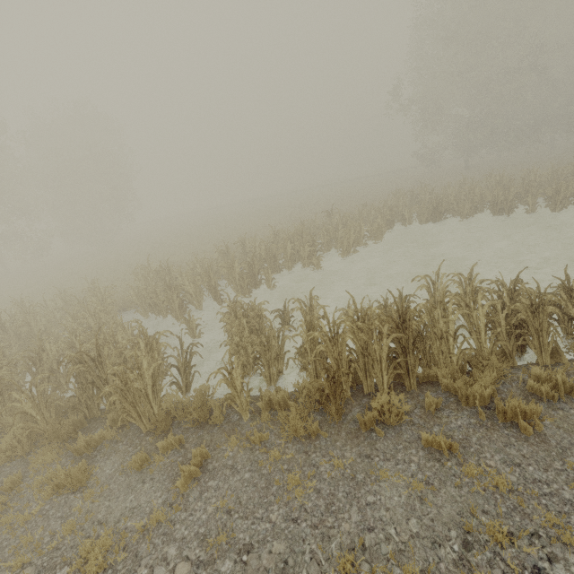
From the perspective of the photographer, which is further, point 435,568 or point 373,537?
point 373,537

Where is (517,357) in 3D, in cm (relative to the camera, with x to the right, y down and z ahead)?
(493, 151, 615)

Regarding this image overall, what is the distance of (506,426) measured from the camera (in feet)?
14.8

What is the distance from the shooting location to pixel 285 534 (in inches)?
149

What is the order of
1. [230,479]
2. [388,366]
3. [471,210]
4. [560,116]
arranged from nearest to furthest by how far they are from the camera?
[230,479], [388,366], [471,210], [560,116]

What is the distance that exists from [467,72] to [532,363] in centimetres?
2853

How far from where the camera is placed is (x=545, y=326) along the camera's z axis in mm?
5453

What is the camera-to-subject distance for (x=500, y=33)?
83.5 ft

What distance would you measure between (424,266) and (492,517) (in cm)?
1057

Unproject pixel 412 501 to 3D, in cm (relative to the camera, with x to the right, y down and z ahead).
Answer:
(167, 286, 383)

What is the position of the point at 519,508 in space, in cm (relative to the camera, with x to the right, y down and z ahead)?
(286, 272, 353)

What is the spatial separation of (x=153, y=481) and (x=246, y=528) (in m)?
1.96

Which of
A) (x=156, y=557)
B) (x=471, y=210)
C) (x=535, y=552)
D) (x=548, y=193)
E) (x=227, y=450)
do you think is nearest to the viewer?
(x=535, y=552)

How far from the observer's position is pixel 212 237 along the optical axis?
26.1m

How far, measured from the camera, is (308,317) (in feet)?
26.8

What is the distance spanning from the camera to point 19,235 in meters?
26.8

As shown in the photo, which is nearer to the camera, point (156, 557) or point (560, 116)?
point (156, 557)

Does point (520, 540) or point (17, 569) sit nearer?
point (520, 540)

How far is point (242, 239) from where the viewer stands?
606 inches

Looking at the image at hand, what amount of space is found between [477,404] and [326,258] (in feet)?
38.4

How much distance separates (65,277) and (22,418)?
782 inches

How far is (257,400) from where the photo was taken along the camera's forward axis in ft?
20.4
